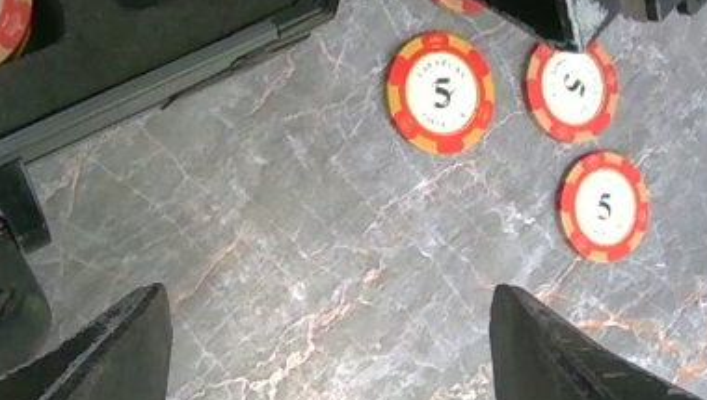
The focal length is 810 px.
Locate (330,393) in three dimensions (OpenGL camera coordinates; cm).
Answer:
(-0.7, -6.0, -25.0)

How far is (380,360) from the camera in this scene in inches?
10.11

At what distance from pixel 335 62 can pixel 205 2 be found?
79 millimetres

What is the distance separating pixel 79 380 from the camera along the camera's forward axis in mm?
97

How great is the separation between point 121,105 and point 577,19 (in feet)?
0.36

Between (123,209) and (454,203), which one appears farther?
(454,203)

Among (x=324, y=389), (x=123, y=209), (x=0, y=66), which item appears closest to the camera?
(x=0, y=66)

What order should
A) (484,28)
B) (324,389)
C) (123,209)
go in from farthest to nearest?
(484,28) → (324,389) → (123,209)

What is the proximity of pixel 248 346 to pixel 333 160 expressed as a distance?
6.3cm

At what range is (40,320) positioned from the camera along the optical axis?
0.19 m

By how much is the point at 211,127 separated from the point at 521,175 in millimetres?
110

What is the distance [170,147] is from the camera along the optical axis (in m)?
0.23

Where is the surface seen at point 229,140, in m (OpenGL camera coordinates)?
(-0.037, 0.018, -0.239)

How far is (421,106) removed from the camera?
26.2 centimetres

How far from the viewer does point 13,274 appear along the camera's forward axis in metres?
0.18

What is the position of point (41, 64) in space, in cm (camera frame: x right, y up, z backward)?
(-6.4, 2.8, -16.5)

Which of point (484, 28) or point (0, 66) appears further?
point (484, 28)

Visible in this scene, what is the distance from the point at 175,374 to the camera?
231 mm

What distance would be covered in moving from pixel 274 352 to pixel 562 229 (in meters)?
0.11

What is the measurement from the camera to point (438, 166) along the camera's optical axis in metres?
0.27

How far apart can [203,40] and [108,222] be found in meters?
0.07

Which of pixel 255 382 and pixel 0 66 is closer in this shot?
pixel 0 66

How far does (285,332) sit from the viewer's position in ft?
0.80
